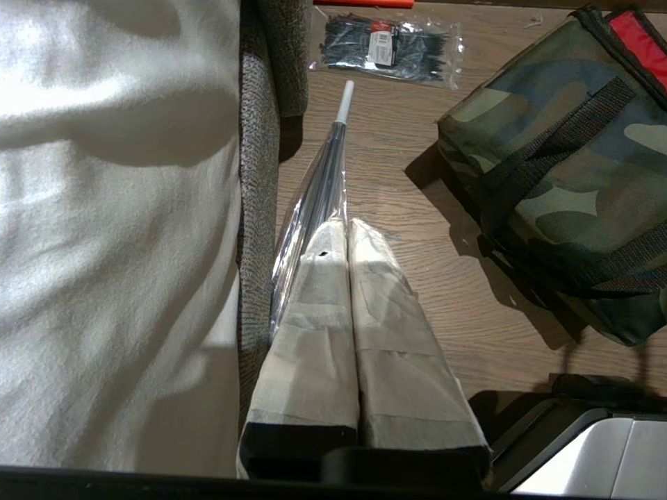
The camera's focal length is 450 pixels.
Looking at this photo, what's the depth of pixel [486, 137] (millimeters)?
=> 481mm.
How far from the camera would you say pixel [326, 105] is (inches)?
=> 26.1in.
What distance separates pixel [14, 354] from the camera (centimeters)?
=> 9.1cm.
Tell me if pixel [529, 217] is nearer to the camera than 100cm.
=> Yes.
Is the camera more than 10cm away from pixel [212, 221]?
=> Yes.
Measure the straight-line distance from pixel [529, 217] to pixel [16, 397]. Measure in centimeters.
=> 48.3cm.
